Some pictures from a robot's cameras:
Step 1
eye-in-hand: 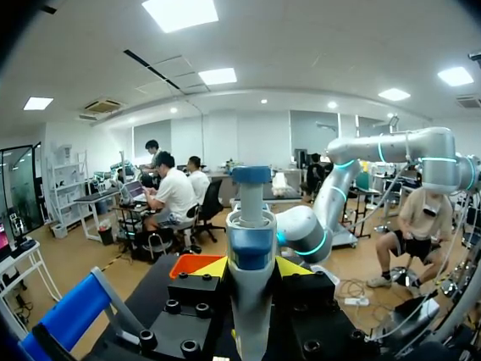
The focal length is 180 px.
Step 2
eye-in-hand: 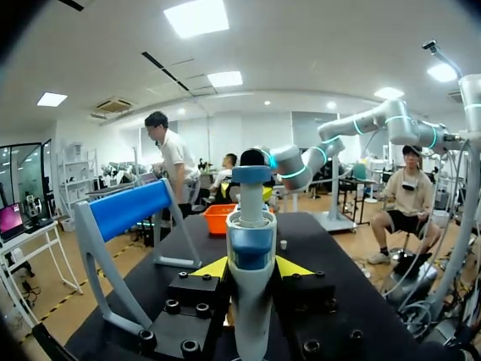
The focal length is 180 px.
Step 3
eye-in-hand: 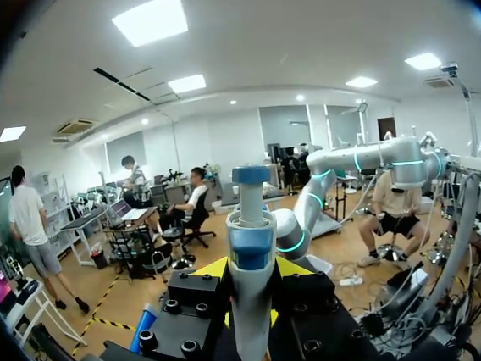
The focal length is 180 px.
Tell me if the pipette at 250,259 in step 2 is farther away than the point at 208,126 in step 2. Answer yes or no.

no

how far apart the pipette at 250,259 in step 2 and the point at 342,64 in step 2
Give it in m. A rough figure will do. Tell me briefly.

Around 3.3 m.

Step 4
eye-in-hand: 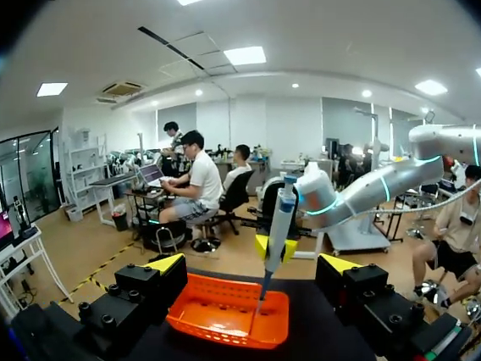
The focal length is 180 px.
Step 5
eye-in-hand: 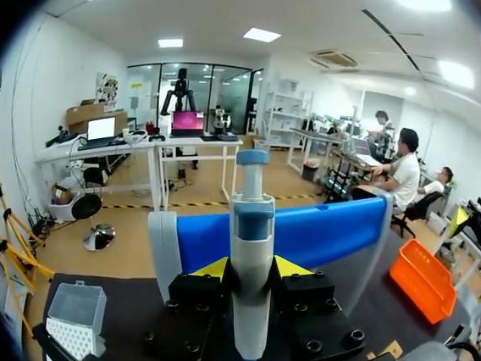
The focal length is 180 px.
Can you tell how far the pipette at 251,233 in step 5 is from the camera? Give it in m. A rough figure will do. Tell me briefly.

That's 0.1 m.

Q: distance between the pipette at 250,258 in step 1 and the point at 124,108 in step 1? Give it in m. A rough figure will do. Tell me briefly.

~4.8 m

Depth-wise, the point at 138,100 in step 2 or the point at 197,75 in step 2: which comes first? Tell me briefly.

It's the point at 197,75 in step 2.

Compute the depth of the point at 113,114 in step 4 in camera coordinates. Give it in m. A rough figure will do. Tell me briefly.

About 3.9 m.

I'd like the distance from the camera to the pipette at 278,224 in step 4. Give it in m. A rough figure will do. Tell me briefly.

Around 0.2 m.

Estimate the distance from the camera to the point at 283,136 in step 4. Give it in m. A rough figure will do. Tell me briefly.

Estimated at 4.8 m.

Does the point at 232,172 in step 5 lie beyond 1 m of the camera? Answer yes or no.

yes

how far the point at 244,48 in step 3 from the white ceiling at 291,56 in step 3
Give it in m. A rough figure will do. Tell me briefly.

That's roughly 0.8 m.

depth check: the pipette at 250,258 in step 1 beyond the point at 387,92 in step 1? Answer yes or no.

no

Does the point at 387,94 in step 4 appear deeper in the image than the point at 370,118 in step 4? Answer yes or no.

no

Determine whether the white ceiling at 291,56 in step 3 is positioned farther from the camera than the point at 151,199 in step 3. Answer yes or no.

no

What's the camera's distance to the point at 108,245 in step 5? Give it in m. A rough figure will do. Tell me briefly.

It's about 1.2 m away.

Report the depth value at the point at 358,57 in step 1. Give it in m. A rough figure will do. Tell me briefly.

Somewhere near 1.7 m.

